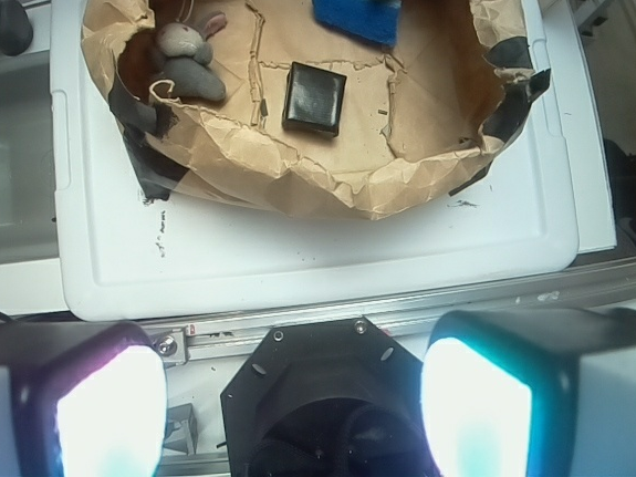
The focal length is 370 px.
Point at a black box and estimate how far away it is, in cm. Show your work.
Location: (313, 99)
Opposite edges: (309, 131), (318, 67)
Apparent size = √((318 − 309)² + (131 − 67)²) = 65 px
Physical size ≈ 4.8 cm
Distance from the camera = focal length × physical size / apparent size = 370 × 4.8 / 65 = 27.3 cm
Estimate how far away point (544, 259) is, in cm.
27.8
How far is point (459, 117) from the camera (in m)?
0.285
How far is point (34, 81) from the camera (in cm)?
30.6
